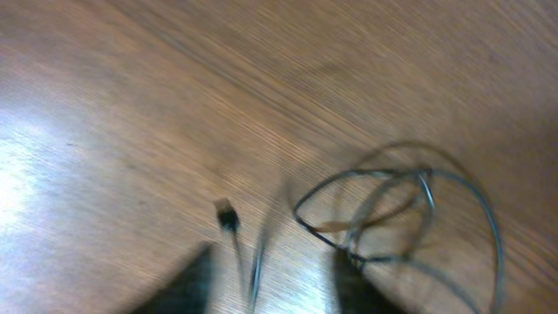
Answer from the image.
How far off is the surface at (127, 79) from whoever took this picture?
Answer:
I'd say 20.7 centimetres.
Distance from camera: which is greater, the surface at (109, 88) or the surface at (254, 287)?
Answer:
The surface at (254, 287) is further.
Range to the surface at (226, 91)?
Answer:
That's 21.6 centimetres.
